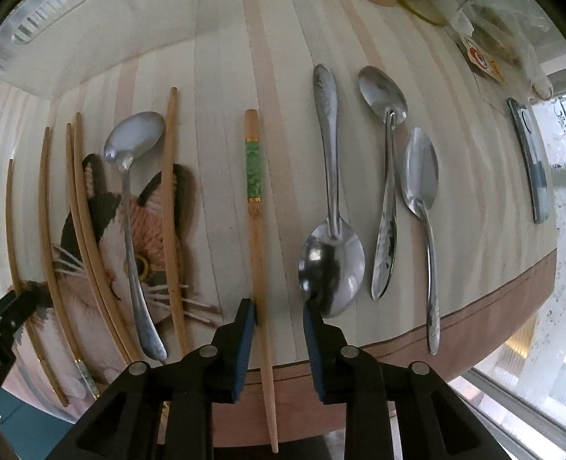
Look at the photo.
Input: Say the depth of pixel (227, 439). (Unit: inches)
Output: 4.5 inches.
Input: What's the camera's distance to pixel (437, 197) in inches?
Output: 5.4 inches.
Input: I want to know how far pixel (475, 317) is from the camera. (Unit: inches)
Output: 5.6 inches.
Input: What distance is there between pixel (262, 292) and pixel (375, 149) in inches?
Output: 4.2 inches.
Input: What's the camera's distance to pixel (375, 149) in inches?
Output: 5.2 inches.
Input: Is the separation between pixel (161, 318) and the camera under 3 inches?
Output: No.
